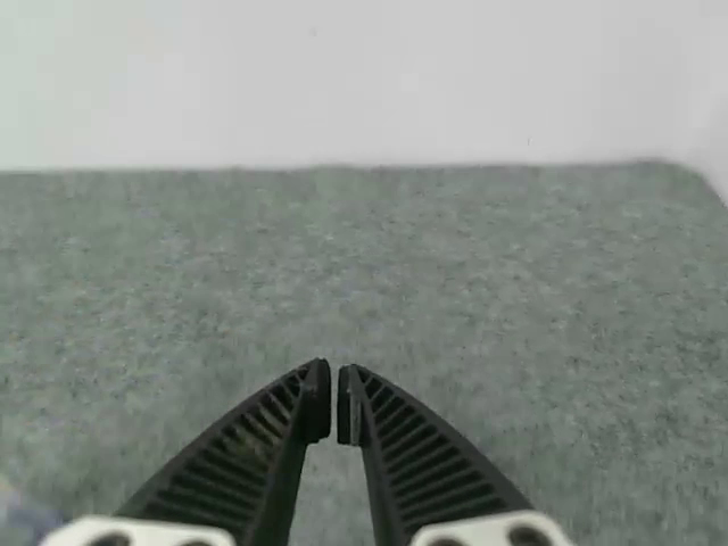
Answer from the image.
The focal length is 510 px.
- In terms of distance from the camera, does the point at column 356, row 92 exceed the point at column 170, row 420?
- Yes.
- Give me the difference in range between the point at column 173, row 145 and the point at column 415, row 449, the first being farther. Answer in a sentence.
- The extra depth of the point at column 173, row 145 over the point at column 415, row 449 is 38.5 cm.
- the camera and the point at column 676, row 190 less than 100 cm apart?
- Yes.
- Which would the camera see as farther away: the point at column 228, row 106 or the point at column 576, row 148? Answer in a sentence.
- When the point at column 228, row 106 and the point at column 576, row 148 are compared by camera distance, the farther is the point at column 576, row 148.
